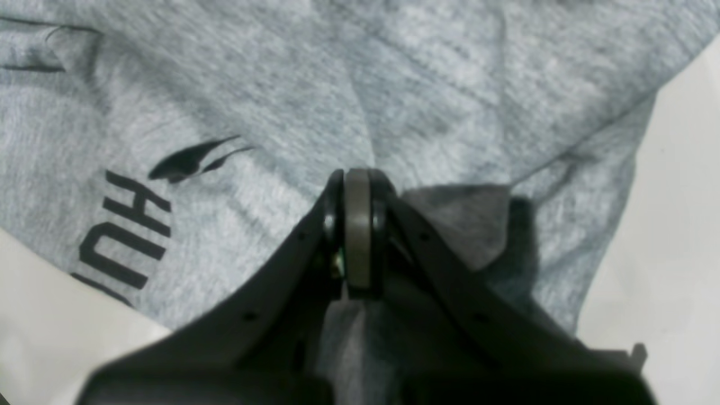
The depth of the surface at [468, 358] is 5.3 centimeters.
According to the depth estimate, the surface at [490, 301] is 6.3 centimeters from the camera.
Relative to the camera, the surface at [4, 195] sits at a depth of 14.3 centimeters.
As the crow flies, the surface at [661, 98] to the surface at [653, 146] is 1.6 centimeters.
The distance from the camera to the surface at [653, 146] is 10.6 centimeters.
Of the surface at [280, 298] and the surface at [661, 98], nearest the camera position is the surface at [280, 298].
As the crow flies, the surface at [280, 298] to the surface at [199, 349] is 1.7 centimeters.
